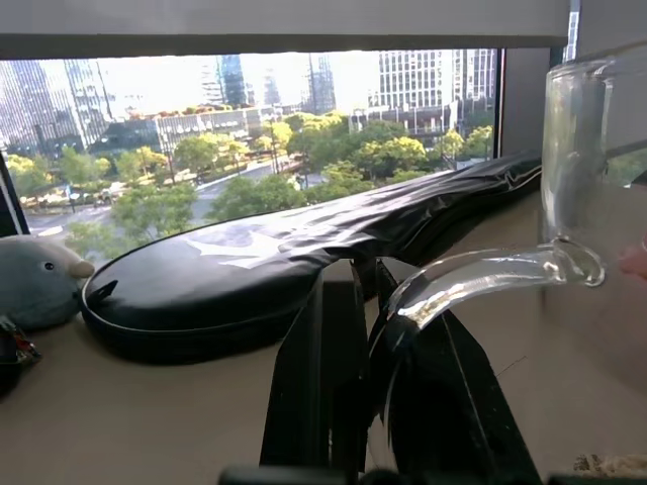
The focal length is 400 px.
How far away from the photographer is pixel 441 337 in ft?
0.23

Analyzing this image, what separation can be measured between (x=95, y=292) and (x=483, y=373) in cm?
36.3

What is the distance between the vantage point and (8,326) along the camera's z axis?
289 mm

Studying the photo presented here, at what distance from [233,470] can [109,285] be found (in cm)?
36.2

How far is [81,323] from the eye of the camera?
37.0 cm

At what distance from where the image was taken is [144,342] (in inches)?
11.43

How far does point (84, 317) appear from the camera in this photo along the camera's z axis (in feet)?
1.09

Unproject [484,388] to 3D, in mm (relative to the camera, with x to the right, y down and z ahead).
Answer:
(24, 22, 63)

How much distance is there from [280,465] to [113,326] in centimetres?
29.7

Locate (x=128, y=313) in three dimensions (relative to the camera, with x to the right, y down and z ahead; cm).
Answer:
(-15.8, 5.4, 31.5)

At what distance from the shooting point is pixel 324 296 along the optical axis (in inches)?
2.97

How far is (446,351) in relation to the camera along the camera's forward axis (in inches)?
2.65

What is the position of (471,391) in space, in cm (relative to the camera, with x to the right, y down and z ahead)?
(2.2, 2.3, 6.2)

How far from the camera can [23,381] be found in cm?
28.5

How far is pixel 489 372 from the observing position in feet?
0.22

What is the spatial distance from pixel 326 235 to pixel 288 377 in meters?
0.37
